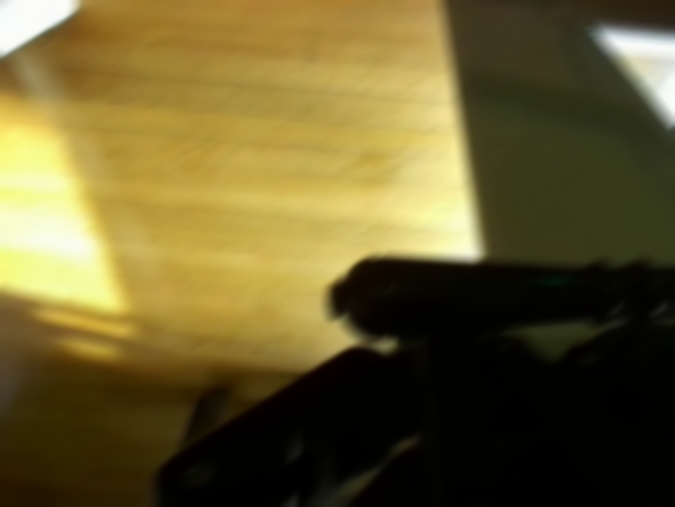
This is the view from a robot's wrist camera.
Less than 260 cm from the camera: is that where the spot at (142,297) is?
Yes
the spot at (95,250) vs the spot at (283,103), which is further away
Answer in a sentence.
The spot at (95,250) lies farther out.
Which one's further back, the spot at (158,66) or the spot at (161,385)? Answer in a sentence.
I'd go with the spot at (161,385).
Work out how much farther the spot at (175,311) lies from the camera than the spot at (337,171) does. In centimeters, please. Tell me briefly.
Estimated 42 cm.
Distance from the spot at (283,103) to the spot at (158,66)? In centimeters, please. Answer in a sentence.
It comes to 28 cm.
